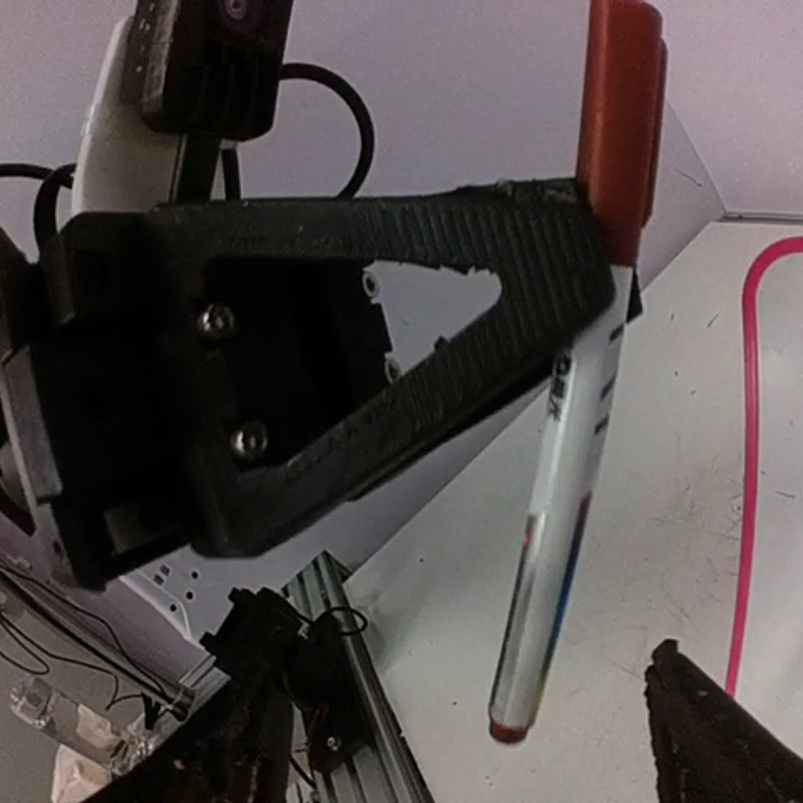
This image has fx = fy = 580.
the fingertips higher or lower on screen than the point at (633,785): higher
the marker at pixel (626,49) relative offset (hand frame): 2.1 cm right; 10.2 cm up; 2.3 cm forward
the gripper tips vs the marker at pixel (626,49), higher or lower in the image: lower
